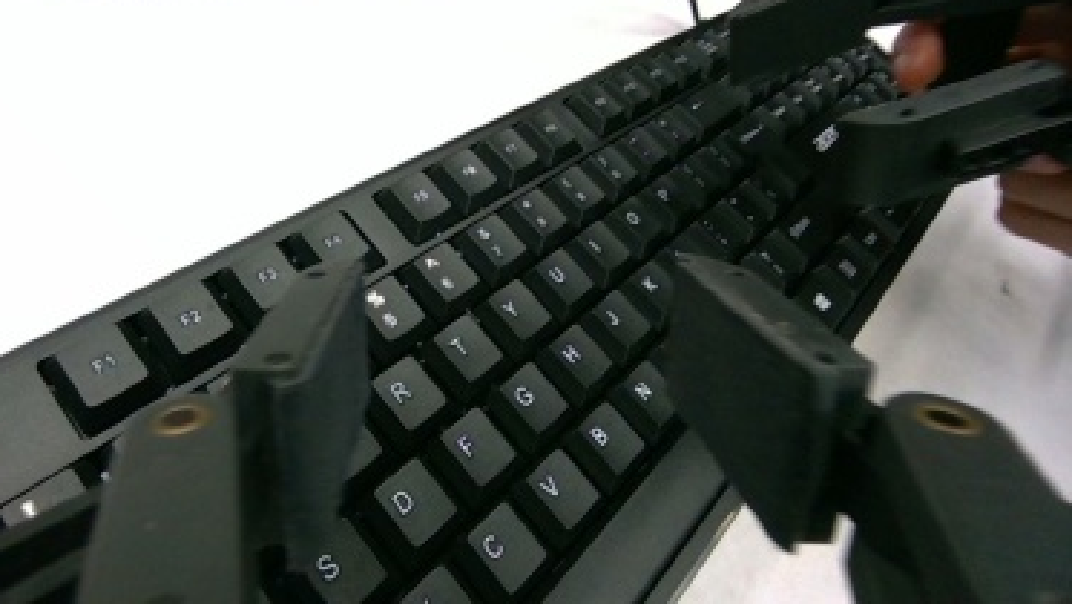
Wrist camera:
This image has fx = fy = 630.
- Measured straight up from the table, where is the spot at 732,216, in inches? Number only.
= 0.8
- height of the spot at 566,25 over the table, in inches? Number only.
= 0.0
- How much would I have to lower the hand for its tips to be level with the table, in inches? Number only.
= 2.4
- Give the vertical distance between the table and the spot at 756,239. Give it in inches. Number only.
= 0.7
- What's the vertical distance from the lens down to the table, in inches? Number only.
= 6.0
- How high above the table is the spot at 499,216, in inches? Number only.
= 0.9
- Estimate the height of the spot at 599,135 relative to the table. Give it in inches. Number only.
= 0.8
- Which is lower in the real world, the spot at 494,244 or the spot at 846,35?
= spot at 494,244
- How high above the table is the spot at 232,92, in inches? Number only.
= 0.0
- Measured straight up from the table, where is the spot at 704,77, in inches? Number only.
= 0.7
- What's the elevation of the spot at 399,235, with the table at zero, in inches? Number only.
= 0.7
